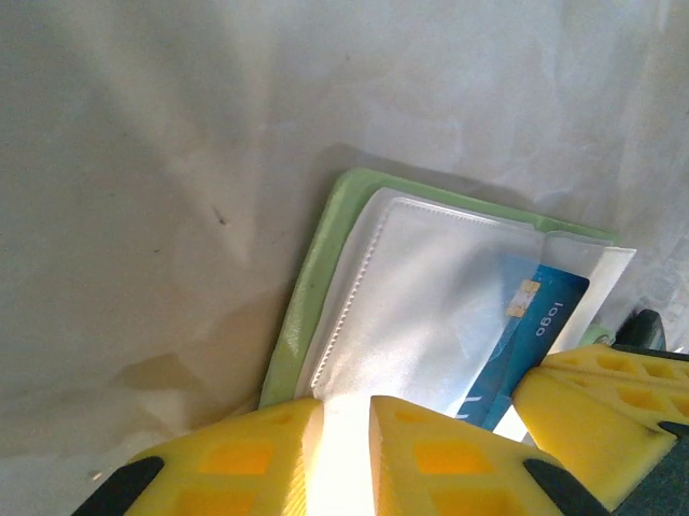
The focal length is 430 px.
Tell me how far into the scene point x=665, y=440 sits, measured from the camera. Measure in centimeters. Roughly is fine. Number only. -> 10
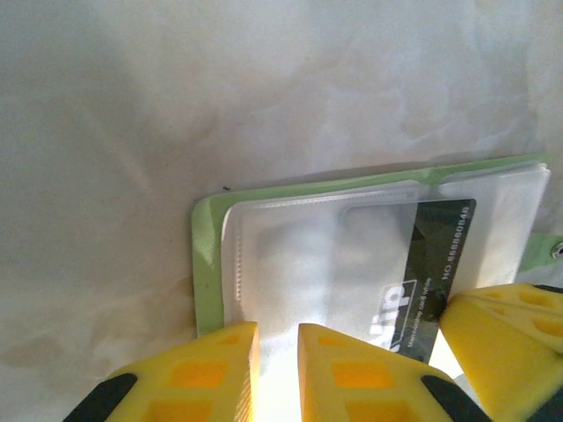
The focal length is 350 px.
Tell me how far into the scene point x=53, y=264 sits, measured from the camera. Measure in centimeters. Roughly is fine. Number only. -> 7
